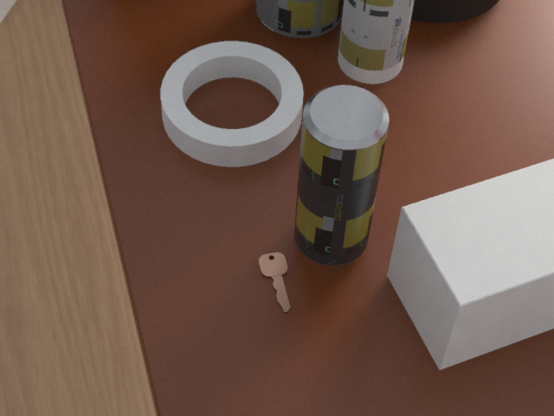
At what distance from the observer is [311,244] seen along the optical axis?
0.714 meters

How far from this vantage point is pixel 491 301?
2.069 ft

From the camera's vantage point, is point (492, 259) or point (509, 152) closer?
point (492, 259)

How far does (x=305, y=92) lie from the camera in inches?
32.64

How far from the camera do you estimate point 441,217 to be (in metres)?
0.658

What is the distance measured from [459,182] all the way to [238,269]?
182mm

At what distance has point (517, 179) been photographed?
26.69 inches

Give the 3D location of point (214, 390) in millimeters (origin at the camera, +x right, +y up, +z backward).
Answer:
(-40, -117, -671)

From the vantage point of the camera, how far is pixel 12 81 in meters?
2.075

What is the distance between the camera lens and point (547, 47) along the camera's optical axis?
0.868 meters

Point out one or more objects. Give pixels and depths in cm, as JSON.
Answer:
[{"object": "key", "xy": [276, 274], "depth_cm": 72.2}]

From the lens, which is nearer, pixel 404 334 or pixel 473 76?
pixel 404 334

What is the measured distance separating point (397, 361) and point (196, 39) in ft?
1.085

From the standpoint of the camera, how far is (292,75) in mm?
806

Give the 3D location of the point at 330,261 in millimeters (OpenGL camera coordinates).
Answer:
(37, -37, -721)

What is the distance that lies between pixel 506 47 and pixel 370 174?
27.5 centimetres

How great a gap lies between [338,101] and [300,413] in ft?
0.651

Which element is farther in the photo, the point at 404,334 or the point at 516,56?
the point at 516,56
